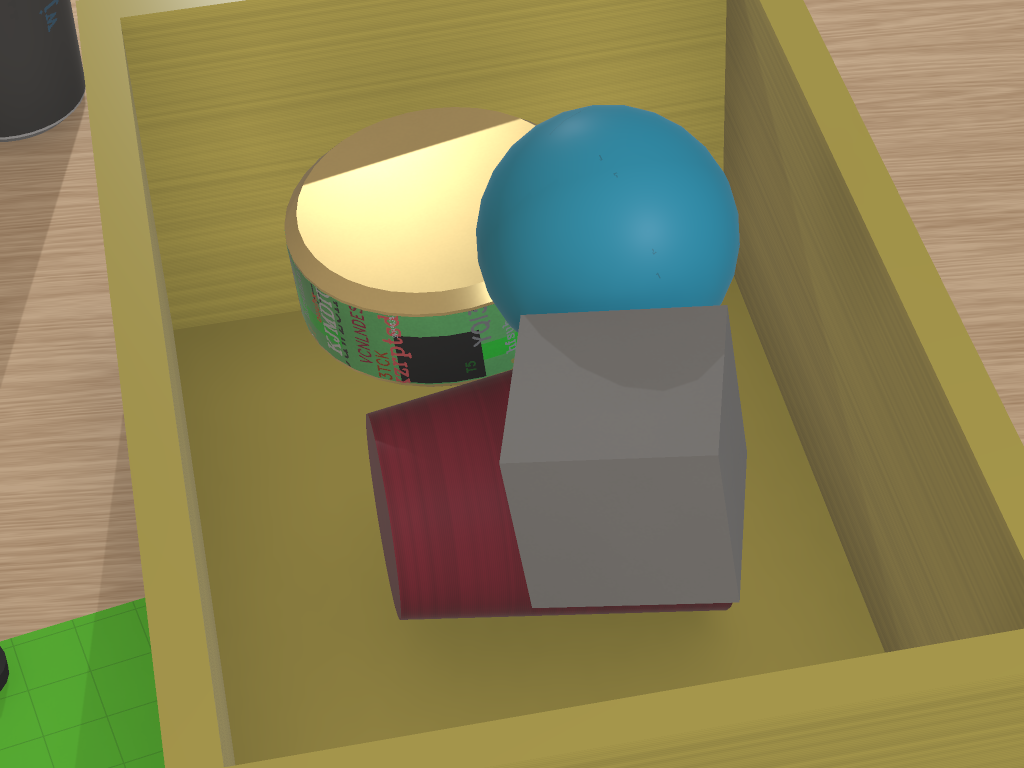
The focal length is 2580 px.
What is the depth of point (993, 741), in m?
0.548
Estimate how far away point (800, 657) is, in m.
0.695
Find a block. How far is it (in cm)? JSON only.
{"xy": [626, 457], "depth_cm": 58.3}
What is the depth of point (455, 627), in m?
0.708
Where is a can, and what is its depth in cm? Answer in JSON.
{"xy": [403, 248], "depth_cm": 68.9}
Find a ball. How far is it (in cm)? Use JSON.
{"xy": [606, 218], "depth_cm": 62.0}
